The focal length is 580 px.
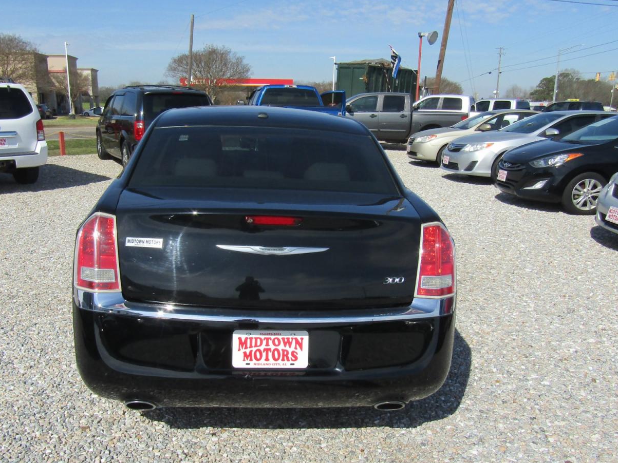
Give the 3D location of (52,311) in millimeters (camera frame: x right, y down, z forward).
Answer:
(-2035, 633, 4453)

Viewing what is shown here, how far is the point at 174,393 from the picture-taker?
2479 mm

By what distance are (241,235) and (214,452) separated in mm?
1131

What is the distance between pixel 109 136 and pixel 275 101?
16.9ft

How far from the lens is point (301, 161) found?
10.6 feet

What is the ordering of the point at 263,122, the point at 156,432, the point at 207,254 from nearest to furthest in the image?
the point at 207,254
the point at 156,432
the point at 263,122

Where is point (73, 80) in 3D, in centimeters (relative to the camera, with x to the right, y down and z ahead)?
(-3255, -2085, 7909)

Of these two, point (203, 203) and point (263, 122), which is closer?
point (203, 203)

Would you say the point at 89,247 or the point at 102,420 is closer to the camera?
the point at 89,247

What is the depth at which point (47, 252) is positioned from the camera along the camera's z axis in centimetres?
615

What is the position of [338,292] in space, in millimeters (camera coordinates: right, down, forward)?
(127, 262, 2481)

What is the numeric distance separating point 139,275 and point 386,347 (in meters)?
1.13

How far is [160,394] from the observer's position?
8.15ft

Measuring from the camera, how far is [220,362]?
244 cm

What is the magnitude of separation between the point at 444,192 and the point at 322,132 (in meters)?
8.00

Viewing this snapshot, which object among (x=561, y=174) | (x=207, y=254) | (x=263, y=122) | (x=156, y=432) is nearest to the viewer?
(x=207, y=254)

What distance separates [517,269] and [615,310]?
1257 millimetres

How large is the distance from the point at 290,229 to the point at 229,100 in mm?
53583

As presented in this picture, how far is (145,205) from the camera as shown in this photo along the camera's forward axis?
2566mm

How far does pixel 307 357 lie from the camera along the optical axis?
248 centimetres

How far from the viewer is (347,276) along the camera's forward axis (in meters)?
2.49

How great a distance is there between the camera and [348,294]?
2.49 metres
